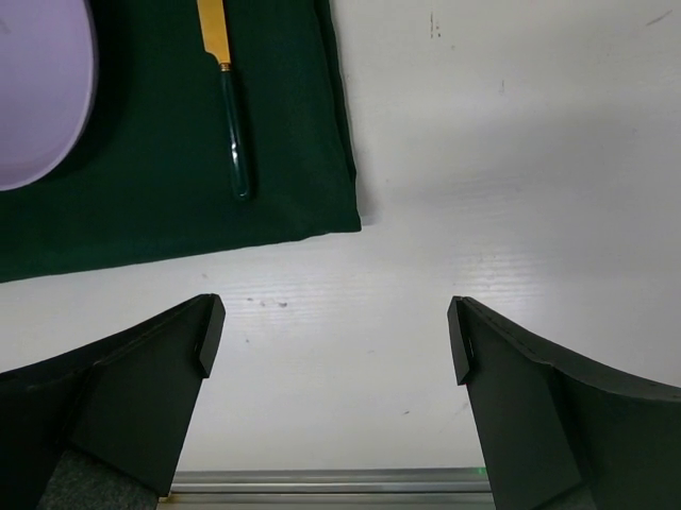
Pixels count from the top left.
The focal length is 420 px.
**what depth is the mat located at (160, 191) at
(in inches) No need to be exact.**
11

**The green handle and the spot at pixel (232, 324): which is further from the camera?**
spot at pixel (232, 324)

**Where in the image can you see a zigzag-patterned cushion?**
Can't see any zigzag-patterned cushion.

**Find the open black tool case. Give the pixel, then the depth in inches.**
Not in this picture.

**Where in the image do you see a metal rail, and how far from the camera (in inches)?**
(319, 483), 15 in

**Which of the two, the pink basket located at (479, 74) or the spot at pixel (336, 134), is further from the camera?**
Not in view.

